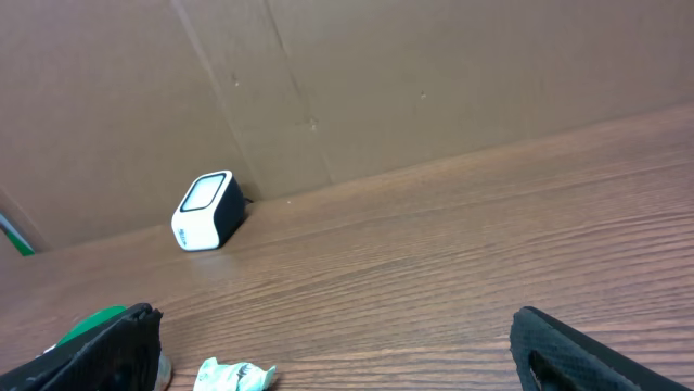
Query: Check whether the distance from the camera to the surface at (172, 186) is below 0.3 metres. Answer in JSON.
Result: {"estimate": false}
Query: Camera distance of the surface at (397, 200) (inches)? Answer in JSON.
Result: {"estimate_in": 21.0}
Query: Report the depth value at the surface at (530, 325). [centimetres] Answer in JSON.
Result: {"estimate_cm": 8.6}
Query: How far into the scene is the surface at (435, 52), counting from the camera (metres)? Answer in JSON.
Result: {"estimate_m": 0.539}
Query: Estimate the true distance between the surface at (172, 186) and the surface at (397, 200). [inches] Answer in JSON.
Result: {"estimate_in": 18.9}
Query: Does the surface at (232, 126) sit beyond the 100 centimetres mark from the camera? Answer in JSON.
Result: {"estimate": false}
